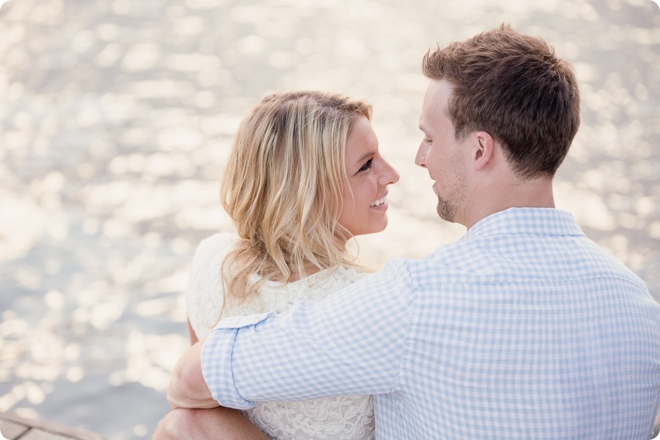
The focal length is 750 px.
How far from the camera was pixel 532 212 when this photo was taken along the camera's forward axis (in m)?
1.80

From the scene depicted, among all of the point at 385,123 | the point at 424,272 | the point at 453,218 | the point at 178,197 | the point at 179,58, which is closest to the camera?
the point at 424,272

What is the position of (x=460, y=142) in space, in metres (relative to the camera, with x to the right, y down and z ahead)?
(0.35, -0.21, 2.01)

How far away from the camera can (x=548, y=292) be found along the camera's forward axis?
64.2 inches

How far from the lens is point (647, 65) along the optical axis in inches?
362

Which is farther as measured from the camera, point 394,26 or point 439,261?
point 394,26

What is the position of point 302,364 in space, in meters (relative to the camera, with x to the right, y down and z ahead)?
(-0.06, 0.33, 1.70)

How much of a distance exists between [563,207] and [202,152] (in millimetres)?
3495

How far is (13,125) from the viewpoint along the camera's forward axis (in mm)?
7820

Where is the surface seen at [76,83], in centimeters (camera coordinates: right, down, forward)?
(-295, -159, 877)

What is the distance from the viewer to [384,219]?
254 cm

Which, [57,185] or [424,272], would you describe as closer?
[424,272]

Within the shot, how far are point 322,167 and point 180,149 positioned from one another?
17.9ft

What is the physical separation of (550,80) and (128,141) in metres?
6.30

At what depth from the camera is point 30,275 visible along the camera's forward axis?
215 inches

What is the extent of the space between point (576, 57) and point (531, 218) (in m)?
8.34

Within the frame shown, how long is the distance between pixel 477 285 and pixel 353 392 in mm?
381

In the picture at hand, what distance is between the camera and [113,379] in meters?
4.52

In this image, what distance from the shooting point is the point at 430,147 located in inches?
84.4

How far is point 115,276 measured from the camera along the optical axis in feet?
17.9

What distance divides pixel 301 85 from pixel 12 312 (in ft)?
15.0

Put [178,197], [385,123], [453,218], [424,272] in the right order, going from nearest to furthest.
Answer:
[424,272] → [453,218] → [178,197] → [385,123]
